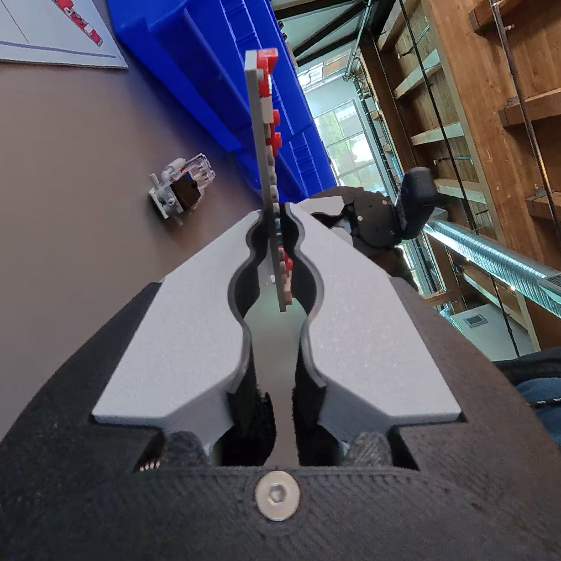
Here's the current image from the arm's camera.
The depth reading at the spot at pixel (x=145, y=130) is 8.9 inches.
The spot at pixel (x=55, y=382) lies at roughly 2.8 inches from the camera.
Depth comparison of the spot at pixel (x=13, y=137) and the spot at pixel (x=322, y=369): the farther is the spot at pixel (x=13, y=137).
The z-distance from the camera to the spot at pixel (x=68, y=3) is 7.2 inches.
